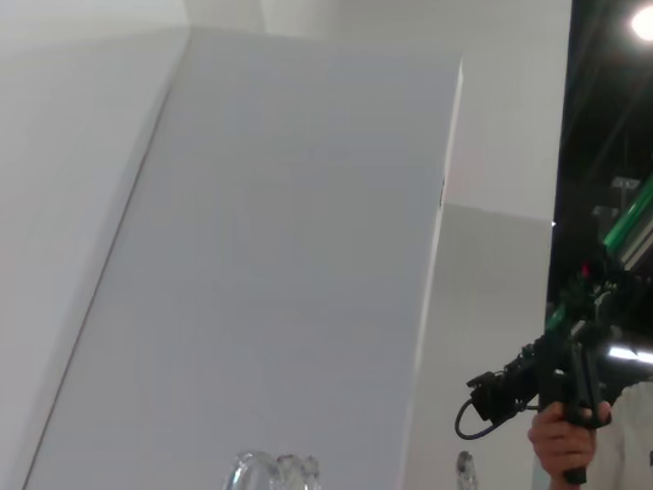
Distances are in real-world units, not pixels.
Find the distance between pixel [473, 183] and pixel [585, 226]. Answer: about 138.9 in
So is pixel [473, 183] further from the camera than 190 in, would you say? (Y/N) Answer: N
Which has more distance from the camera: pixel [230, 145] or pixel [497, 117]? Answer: pixel [497, 117]
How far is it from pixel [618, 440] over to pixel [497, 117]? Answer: about 49.8 in
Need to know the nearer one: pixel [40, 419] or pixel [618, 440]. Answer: pixel [40, 419]
